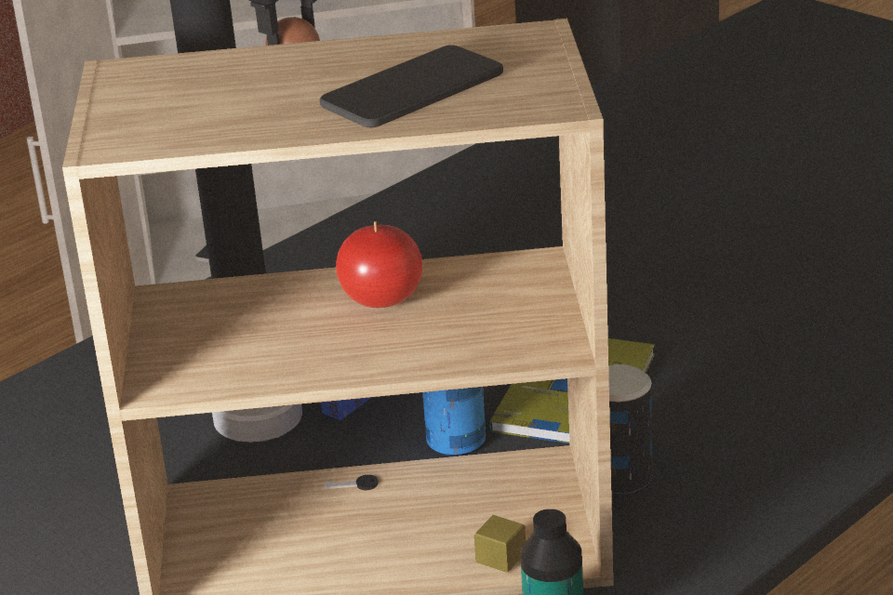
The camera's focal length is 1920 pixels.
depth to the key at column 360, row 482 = 2.00 m.
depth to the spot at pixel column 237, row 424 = 2.09 m.
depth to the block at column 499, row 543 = 1.85 m.
